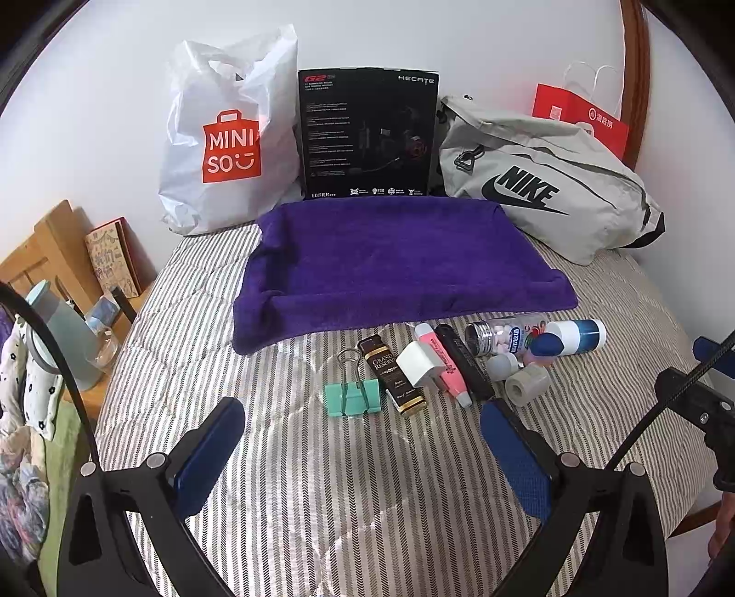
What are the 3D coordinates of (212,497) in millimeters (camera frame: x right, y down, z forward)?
(-114, 135, 159)

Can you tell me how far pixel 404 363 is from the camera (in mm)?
224

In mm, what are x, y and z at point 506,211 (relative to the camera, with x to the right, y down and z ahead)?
(228, -169, 382)

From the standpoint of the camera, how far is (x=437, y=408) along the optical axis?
0.215m

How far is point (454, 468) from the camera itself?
17.9 cm

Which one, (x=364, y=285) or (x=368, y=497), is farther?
(x=364, y=285)

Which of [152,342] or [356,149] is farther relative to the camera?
[356,149]

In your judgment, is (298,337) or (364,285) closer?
(298,337)

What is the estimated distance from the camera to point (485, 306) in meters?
0.272

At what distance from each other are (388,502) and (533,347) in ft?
0.581

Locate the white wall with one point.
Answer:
(115, 92)

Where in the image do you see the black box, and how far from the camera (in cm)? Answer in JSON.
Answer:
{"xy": [367, 133], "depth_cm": 36.7}

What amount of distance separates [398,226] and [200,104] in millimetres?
345

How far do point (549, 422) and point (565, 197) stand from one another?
0.319m

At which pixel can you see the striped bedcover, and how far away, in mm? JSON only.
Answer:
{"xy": [367, 482], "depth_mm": 175}

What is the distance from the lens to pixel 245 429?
200mm

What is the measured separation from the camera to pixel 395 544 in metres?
0.143

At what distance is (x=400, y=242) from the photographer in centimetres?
36.0

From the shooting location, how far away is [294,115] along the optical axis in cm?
32.1

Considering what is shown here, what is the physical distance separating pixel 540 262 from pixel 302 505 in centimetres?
35.4
